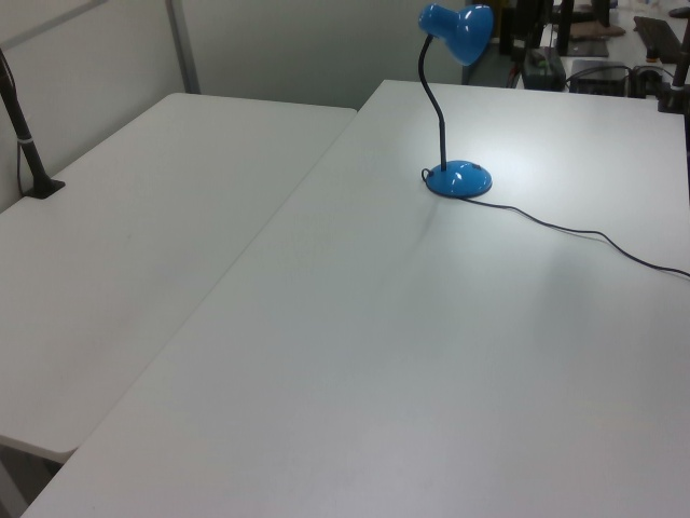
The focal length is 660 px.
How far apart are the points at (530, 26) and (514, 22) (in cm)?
3.4
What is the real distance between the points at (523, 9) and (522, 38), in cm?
4.2
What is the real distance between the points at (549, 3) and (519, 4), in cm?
8.4
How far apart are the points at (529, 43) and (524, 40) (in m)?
0.106
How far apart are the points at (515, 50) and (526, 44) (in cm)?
1.8
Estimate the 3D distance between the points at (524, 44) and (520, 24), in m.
0.032
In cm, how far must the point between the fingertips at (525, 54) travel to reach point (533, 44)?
4.4
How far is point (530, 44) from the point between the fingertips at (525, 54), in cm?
4.4
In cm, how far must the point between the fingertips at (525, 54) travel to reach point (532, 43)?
4.4
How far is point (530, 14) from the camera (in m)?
0.987
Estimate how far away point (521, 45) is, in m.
1.030
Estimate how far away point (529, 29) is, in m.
1.018
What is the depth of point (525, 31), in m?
1.000
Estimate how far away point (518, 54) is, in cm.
104.1
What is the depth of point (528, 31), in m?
1.018
